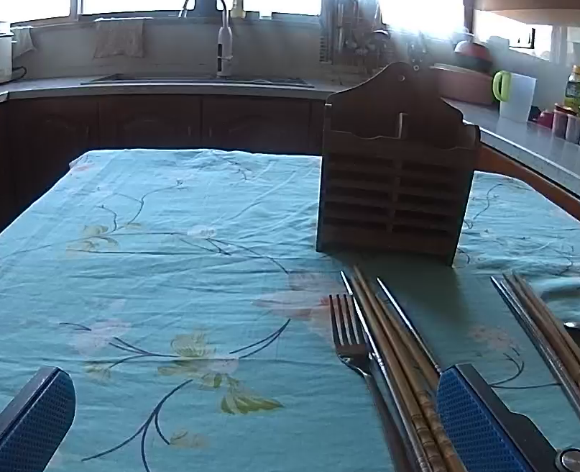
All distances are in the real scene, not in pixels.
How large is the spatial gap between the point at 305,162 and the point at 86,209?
368 millimetres

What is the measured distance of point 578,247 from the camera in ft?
1.619

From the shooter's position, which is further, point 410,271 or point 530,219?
point 530,219

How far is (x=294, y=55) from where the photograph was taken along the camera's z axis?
1792 millimetres

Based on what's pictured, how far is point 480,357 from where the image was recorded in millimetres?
291

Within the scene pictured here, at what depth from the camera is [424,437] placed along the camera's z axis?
0.719 ft

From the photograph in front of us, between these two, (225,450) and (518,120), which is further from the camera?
(518,120)

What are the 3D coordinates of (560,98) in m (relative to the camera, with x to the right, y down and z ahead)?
(0.985, -0.489, 1.335)

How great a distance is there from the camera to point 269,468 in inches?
7.75

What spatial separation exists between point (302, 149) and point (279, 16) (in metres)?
0.773

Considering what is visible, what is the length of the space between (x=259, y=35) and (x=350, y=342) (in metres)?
1.737

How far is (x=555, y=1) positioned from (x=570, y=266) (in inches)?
50.39

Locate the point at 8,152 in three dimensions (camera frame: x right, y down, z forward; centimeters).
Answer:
(-99.9, -30.4, 134.3)

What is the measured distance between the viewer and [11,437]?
69mm

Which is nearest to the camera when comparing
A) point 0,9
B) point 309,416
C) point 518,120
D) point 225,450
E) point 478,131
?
point 225,450

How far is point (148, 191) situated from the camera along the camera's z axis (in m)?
0.538

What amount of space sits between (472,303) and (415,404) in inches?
5.81

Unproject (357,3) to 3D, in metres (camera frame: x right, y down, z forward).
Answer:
(0.288, -0.933, 1.611)

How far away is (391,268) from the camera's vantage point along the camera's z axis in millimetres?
405

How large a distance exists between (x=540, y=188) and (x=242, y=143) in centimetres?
94.8

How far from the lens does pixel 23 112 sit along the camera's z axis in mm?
1296

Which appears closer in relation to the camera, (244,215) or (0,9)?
(244,215)

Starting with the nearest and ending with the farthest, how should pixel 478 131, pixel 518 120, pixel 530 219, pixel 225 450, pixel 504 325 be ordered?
pixel 225 450 < pixel 504 325 < pixel 478 131 < pixel 530 219 < pixel 518 120
